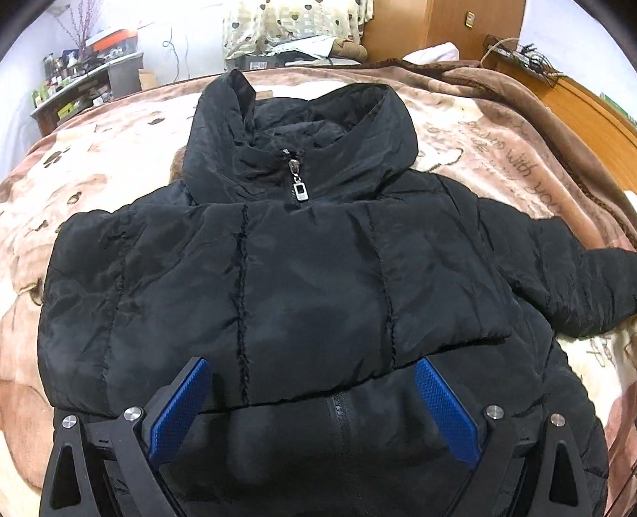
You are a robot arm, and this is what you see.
- What's nearer the camera in this picture, the surface at (x=514, y=361) or the surface at (x=278, y=495)?
= surface at (x=278, y=495)
- Quick one: depth of the surface at (x=238, y=450), in millimeters? Just the number.
= 107
- What is the distance between the camera and the surface at (x=119, y=293), in millimeters? Just the number.
= 142
